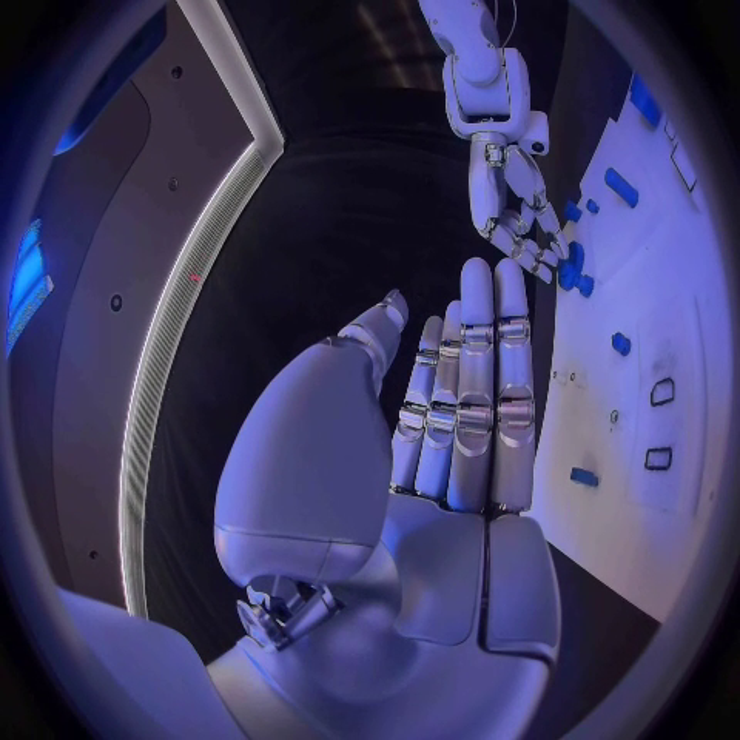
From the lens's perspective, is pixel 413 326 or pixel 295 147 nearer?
pixel 413 326

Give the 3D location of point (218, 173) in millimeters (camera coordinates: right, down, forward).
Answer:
(-818, -841, 731)

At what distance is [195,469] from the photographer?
66.4 centimetres

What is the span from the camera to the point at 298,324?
705mm

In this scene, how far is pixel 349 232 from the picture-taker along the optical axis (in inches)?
29.37

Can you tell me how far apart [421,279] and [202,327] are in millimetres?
962

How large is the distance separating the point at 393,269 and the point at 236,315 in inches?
25.55

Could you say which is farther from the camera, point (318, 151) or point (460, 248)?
point (318, 151)

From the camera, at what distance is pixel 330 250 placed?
74.2cm

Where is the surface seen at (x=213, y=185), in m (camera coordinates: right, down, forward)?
(-0.830, -0.778, 0.733)

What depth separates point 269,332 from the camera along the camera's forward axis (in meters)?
0.72

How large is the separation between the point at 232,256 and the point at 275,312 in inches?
16.83

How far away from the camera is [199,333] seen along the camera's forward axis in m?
0.78

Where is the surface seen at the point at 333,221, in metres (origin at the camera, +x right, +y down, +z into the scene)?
(-0.162, -0.495, 0.767)

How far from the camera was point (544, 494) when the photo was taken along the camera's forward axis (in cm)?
18.0

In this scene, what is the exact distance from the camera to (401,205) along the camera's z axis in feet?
2.42

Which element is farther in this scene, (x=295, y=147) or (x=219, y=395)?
(x=295, y=147)

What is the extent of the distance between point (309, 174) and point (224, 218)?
0.48 metres

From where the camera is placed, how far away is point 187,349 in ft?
2.54

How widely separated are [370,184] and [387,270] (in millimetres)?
393

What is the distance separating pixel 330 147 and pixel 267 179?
0.38 m
